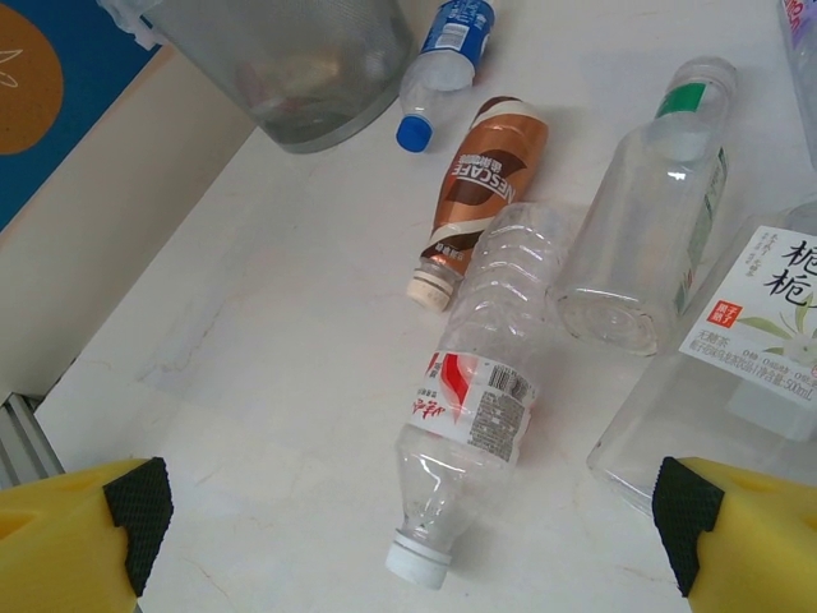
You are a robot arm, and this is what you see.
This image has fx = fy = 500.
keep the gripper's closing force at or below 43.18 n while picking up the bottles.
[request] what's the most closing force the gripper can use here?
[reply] 43.18 n
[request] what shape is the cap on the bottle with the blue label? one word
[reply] round
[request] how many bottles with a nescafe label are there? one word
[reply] one
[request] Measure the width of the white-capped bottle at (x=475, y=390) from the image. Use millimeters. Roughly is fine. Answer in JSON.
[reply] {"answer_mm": 61}
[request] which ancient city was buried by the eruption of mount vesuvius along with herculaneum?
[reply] pompeii
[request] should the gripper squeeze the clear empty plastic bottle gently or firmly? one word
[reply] gently
